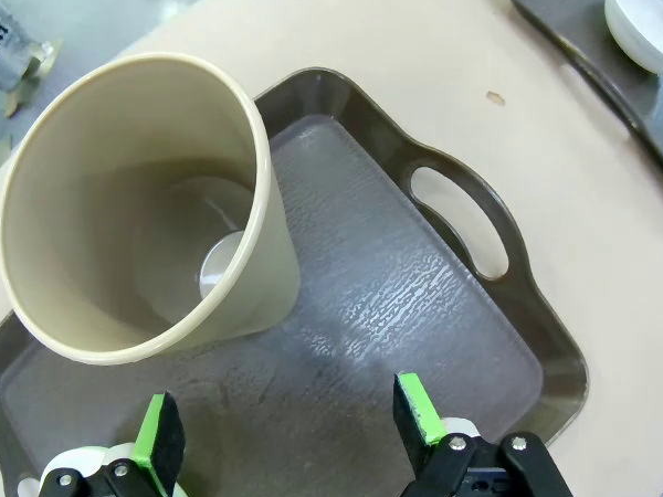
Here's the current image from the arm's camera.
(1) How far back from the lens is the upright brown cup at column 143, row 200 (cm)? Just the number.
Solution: 17.3
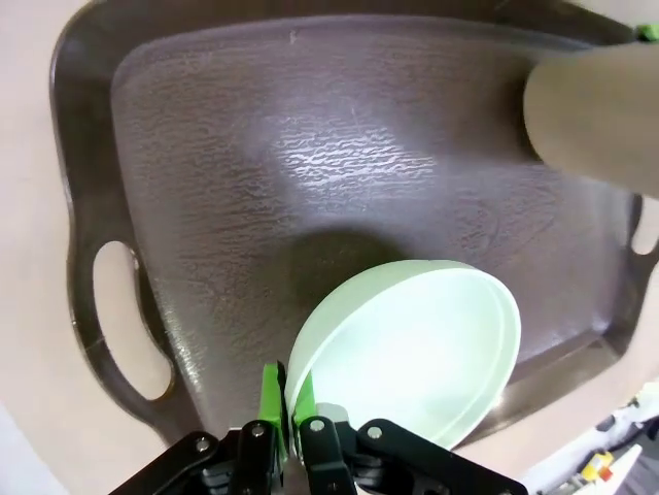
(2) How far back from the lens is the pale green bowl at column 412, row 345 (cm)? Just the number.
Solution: 17.5
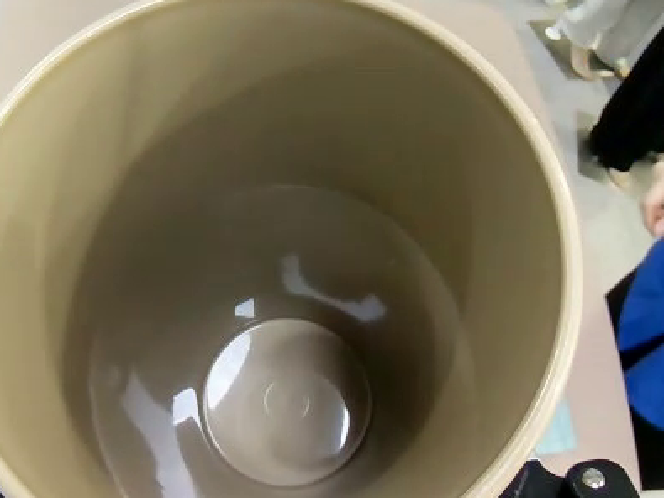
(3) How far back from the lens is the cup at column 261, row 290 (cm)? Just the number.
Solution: 17.2
